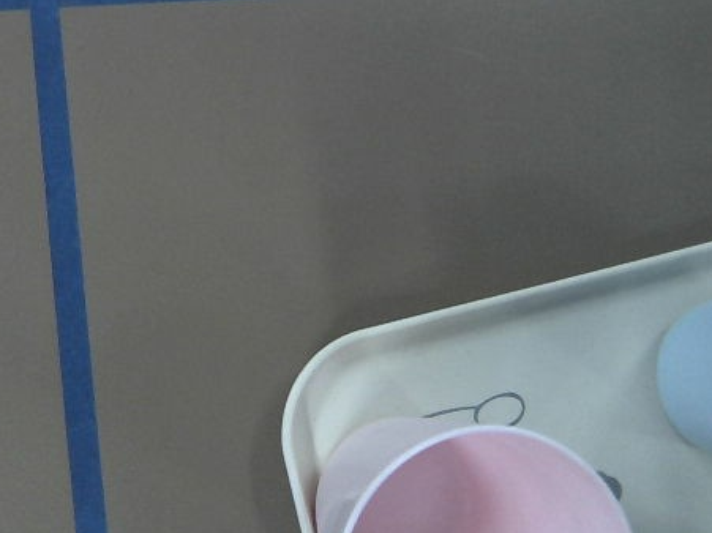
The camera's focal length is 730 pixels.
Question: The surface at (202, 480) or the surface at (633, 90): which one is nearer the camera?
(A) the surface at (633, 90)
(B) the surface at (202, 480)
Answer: (B)

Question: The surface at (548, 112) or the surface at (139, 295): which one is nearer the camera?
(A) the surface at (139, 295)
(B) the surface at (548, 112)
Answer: (A)

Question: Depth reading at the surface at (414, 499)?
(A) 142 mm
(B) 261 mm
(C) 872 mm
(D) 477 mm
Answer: (B)

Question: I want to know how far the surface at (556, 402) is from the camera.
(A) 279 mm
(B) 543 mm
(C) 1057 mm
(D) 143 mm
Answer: (A)

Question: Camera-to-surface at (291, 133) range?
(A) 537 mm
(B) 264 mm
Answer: (B)

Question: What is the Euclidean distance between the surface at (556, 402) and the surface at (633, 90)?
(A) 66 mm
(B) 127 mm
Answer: (B)

